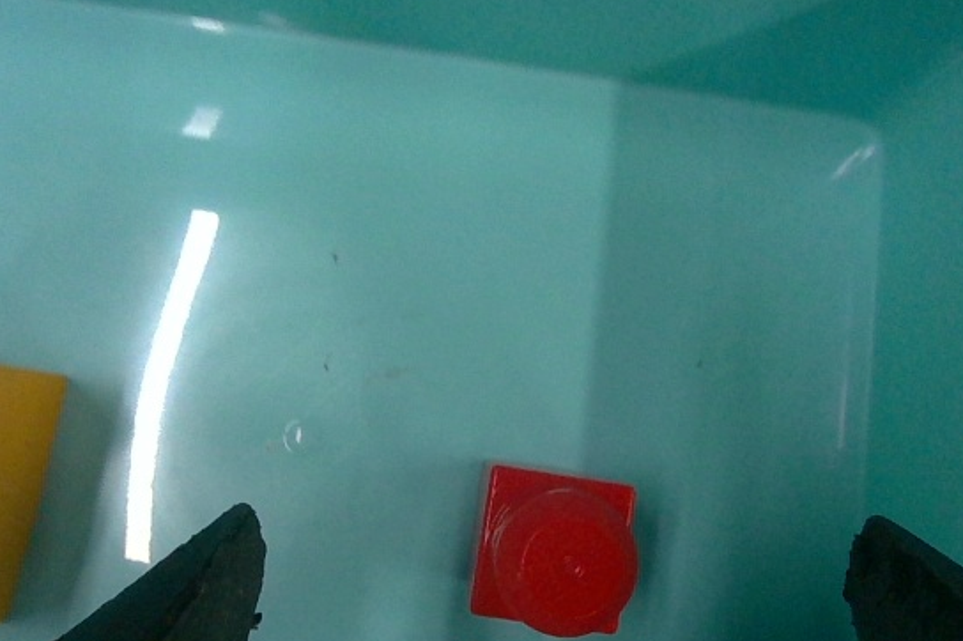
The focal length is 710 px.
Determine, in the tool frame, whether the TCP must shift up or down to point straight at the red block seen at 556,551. down
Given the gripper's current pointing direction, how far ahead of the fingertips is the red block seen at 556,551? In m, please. 0.022 m
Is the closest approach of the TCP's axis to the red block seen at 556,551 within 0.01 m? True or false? false
